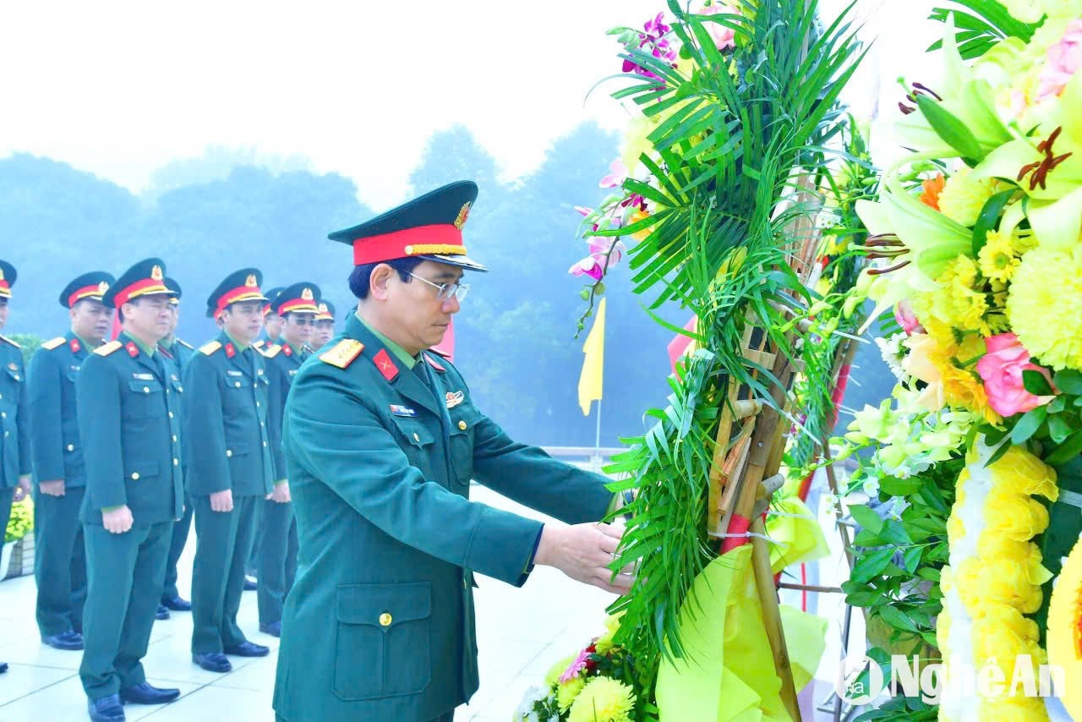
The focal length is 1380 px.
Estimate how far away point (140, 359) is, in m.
5.05
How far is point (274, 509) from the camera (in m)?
5.89
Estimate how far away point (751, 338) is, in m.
2.61
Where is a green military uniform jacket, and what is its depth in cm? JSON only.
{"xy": [130, 433], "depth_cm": 497.5}
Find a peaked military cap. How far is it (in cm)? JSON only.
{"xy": [418, 230], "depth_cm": 318.4}
